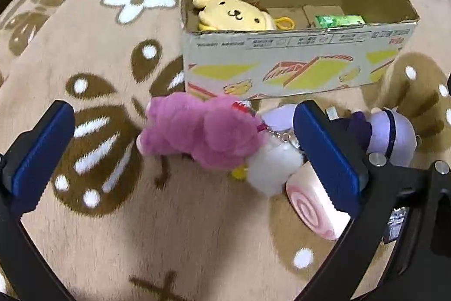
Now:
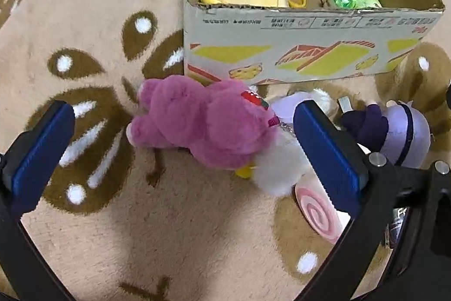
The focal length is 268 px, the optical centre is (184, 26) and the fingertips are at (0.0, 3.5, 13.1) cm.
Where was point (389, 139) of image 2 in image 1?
[372, 142]
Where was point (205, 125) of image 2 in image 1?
[203, 133]
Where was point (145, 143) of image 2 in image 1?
[153, 150]
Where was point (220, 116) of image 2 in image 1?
[215, 124]
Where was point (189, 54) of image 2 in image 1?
[188, 74]
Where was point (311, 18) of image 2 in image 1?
[287, 38]
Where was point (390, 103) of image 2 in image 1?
[375, 110]
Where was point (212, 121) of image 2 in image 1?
[208, 129]
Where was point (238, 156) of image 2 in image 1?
[232, 158]
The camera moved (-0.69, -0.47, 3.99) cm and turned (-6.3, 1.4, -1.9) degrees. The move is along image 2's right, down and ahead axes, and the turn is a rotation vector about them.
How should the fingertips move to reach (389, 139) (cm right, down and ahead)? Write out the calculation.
Match in image 1: (372, 142)
Lens distortion: too large to triangulate
Depth ≈ 17.1 cm
Right of the camera ≈ 18.3 cm
Down from the camera ≈ 10.1 cm
Offset = (right, down, depth) - fingertips = (18.3, 10.1, 17.1) - (0.0, 3.5, 13.1) = (18.3, 6.6, 4.0) cm
Between the fingers? no
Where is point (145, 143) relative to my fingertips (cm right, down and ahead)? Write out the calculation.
Match in image 1: (153, 150)
Lens distortion: too large to triangulate
Depth ≈ 19.6 cm
Right of the camera ≈ -3.1 cm
Down from the camera ≈ 9.2 cm
Offset = (right, down, depth) - fingertips = (-3.1, 9.2, 19.6) - (0.0, 3.5, 13.1) = (-3.1, 5.7, 6.5) cm
Between the fingers? no
